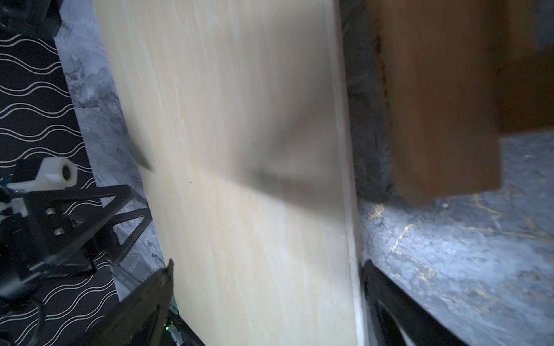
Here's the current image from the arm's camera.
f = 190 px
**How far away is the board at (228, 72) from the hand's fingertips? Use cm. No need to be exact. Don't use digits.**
Eleven centimetres.

